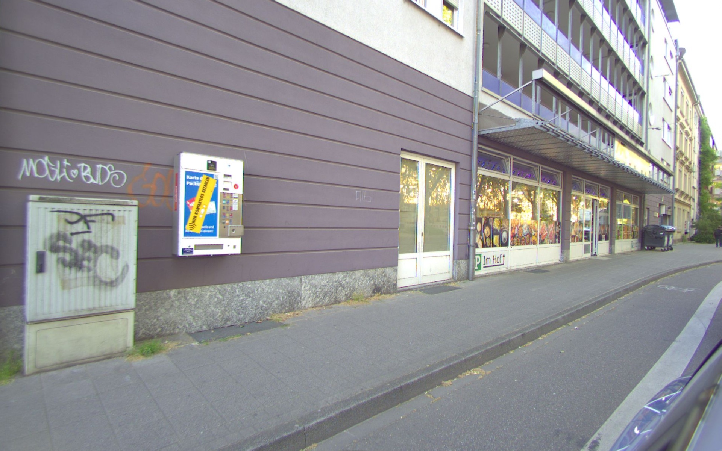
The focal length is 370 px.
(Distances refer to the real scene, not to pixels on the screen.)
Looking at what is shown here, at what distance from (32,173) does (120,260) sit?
992mm

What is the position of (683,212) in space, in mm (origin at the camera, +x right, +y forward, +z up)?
(29256, 33314, 698)

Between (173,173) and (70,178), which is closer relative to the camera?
(70,178)

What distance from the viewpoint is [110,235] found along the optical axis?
10.9ft

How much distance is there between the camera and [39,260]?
2.97 m

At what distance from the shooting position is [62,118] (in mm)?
3328

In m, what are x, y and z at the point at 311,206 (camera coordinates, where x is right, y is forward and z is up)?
(-0.63, 5.24, 0.19)

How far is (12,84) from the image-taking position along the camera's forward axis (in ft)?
10.2

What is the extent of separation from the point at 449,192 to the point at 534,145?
3.49 meters

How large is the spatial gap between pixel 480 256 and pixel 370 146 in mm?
4289

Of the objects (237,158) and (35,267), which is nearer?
(35,267)

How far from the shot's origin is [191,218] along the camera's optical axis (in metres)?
3.86

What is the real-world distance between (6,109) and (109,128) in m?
0.72

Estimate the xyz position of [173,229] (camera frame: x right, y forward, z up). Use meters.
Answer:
(-1.95, 3.99, -0.08)

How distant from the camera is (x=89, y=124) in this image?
346 cm

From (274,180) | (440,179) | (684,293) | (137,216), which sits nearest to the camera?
(137,216)

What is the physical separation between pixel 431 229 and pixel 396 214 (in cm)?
132

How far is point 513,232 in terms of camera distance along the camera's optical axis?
32.6ft

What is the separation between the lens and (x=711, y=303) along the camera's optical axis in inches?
289

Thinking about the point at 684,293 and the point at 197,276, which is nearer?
the point at 197,276

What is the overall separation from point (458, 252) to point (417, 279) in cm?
135

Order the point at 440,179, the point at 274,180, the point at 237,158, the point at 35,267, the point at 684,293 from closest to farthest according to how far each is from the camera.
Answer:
the point at 35,267 → the point at 237,158 → the point at 274,180 → the point at 440,179 → the point at 684,293

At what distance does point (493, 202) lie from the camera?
2801 cm
